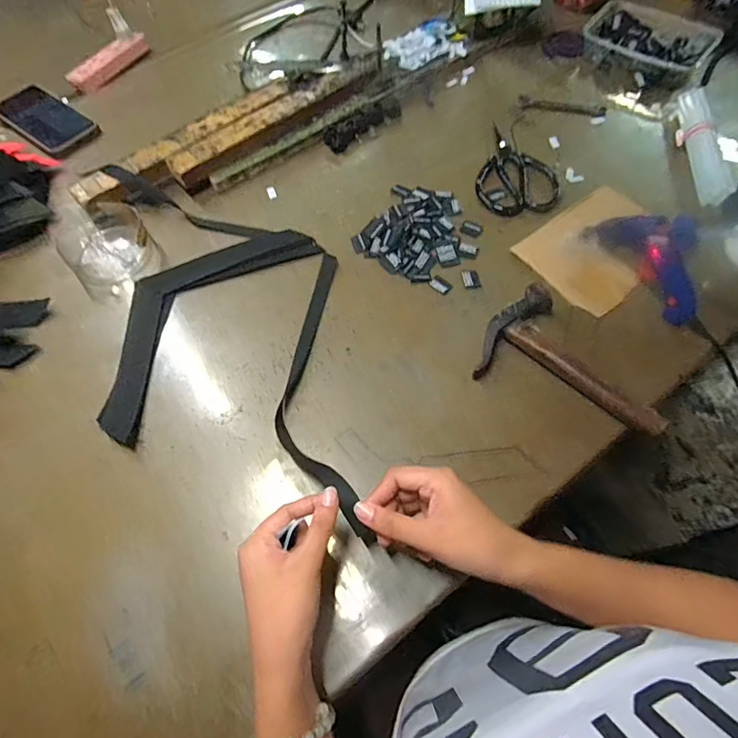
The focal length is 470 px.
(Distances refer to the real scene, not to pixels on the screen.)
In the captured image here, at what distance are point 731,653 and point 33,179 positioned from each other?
0.829m

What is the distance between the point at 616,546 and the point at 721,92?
852 millimetres

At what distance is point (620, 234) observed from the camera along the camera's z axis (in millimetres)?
520

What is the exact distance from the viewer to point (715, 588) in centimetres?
34.3

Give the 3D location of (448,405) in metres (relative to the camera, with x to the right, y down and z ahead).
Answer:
(0.080, 0.037, 0.472)

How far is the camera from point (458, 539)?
335 mm

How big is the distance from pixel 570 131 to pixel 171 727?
0.815 metres

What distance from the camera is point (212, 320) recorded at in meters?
0.526

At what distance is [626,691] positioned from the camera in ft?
0.807

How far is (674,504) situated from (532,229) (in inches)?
21.66

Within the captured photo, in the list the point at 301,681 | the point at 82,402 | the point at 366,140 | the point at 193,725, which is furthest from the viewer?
the point at 366,140

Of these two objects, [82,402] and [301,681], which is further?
[82,402]

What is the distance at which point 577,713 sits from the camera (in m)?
0.248

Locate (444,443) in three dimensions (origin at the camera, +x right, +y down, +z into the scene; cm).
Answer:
(7.3, 7.3, 45.3)

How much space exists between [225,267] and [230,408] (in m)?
0.191

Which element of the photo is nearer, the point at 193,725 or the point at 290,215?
the point at 193,725

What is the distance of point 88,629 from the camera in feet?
1.256

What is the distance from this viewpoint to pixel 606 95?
0.736 meters

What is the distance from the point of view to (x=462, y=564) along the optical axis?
333mm

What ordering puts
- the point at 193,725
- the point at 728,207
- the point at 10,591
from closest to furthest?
the point at 193,725
the point at 10,591
the point at 728,207

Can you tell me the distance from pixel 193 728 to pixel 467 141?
2.397 ft

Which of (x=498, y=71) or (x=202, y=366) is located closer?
(x=202, y=366)

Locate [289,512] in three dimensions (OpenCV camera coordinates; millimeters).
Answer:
(-61, 110, 353)
